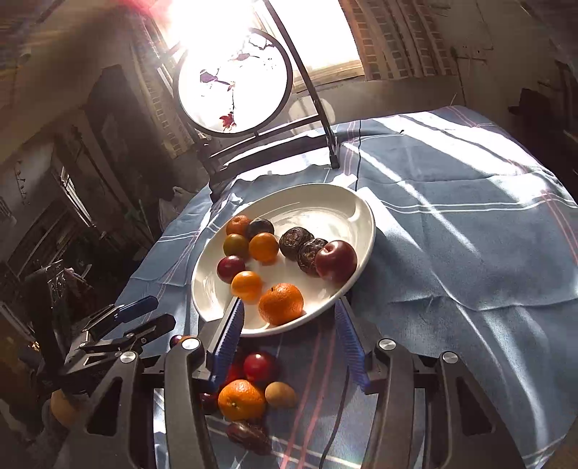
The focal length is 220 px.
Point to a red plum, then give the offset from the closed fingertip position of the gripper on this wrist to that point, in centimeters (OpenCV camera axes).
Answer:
(257, 366), offset (-3.0, 7.0, 4.4)

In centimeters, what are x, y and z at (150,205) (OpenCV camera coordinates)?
(-121.0, -34.9, 162.7)

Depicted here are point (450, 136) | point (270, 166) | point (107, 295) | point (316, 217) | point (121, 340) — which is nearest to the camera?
point (121, 340)

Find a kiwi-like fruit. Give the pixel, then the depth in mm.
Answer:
(280, 394), 151 mm

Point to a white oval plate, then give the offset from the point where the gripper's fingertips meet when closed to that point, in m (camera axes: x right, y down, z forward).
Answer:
(325, 206), offset (0.051, -0.096, 0.197)

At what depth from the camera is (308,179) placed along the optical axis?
463 mm

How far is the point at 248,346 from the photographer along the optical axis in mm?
201

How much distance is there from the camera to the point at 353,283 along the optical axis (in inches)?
7.49

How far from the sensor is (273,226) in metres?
0.33

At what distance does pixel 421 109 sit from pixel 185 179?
1588mm

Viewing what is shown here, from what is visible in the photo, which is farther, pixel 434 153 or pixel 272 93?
pixel 272 93

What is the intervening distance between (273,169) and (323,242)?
0.39 metres

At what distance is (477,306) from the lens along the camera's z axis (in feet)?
0.47

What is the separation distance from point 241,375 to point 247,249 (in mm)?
178

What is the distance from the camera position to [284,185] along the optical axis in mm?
490

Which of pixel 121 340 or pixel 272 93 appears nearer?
pixel 121 340

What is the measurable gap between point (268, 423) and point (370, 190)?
12.87 inches

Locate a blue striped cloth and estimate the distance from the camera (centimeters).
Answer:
[452, 235], 21.5 centimeters

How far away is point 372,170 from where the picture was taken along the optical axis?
37.9 cm

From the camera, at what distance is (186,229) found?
0.52 metres

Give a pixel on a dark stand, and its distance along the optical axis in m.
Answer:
[233,83], 0.416 m

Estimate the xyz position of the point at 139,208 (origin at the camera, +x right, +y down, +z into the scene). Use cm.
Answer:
(-140.5, -34.9, 170.0)
